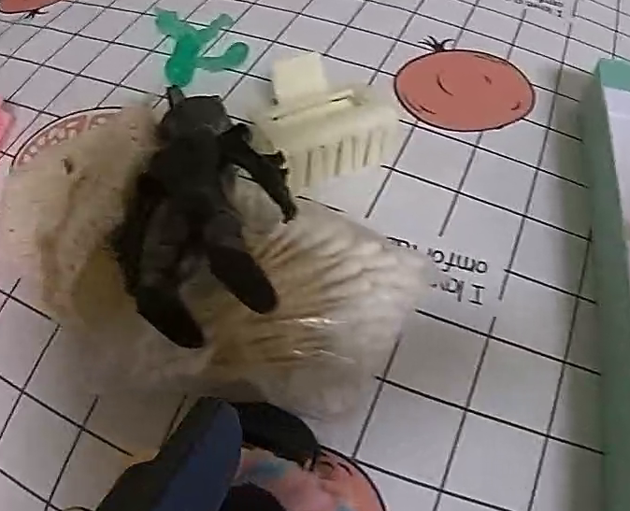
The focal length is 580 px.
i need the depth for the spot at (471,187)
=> 23.1 centimetres
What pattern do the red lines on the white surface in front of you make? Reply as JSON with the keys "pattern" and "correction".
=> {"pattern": "grid", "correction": "the lines are black, not red"}
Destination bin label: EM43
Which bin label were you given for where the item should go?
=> The item should go to the bin labelled EM43.
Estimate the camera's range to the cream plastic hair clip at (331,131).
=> 20.8 centimetres
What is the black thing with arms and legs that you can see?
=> a toy figure
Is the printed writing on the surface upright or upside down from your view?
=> upside down
